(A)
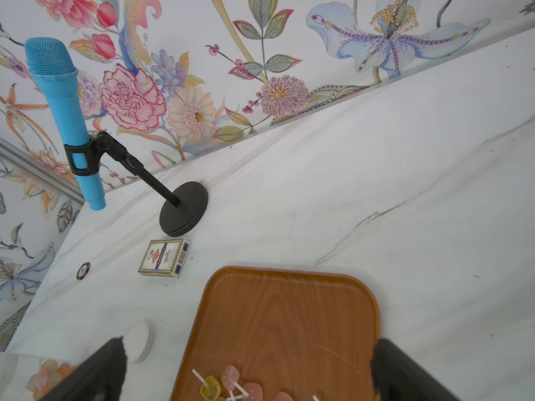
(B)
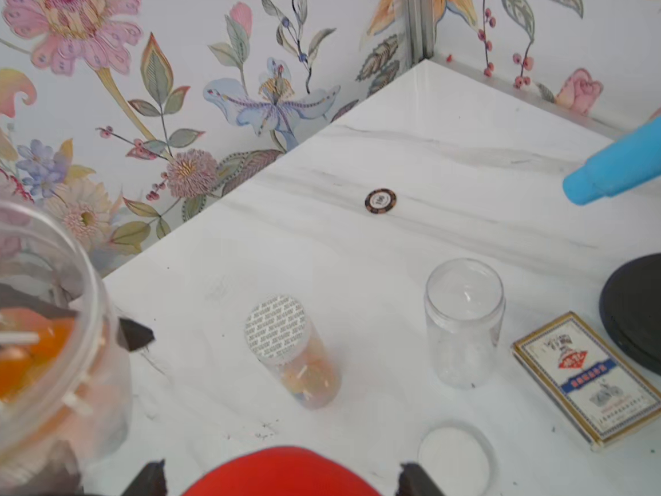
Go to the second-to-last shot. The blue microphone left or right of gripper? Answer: left
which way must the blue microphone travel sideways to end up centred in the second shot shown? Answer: left
